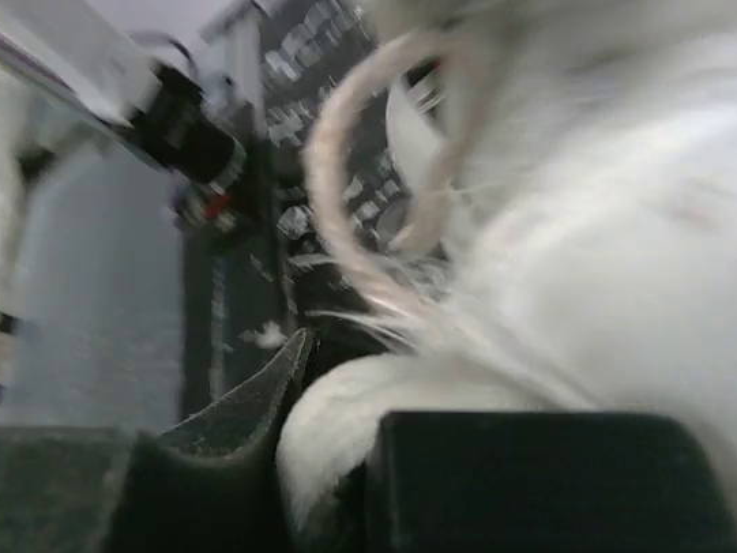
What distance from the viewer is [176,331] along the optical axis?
52.4 centimetres

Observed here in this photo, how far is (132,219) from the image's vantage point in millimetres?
678

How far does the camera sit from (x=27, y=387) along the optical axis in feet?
2.191

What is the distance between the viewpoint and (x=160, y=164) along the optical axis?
0.516 m

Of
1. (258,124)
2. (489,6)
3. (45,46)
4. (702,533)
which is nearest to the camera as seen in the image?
(702,533)

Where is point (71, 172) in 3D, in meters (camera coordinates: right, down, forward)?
(-0.504, -0.177, 0.889)

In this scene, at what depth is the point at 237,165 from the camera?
0.553 meters

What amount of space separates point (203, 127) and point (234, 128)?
0.101 metres

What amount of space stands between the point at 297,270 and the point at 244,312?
0.215 feet

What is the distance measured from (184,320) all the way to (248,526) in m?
0.493

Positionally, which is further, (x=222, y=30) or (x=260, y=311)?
(x=222, y=30)

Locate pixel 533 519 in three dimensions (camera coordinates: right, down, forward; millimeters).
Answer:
(10, 14, 31)

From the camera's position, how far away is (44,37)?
1.218 feet

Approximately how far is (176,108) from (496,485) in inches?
20.22

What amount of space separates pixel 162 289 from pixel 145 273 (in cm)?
5.2

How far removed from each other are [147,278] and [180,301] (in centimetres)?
8.5

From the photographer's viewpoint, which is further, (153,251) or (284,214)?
(153,251)

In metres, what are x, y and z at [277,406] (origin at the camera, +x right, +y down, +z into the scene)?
(-0.015, 0.021, 0.088)

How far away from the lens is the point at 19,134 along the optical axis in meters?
1.008

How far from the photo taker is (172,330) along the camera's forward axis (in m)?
0.530

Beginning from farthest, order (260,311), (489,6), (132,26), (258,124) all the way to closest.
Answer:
(132,26)
(258,124)
(260,311)
(489,6)

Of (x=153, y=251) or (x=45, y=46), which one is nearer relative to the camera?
(x=45, y=46)

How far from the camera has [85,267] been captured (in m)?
0.708
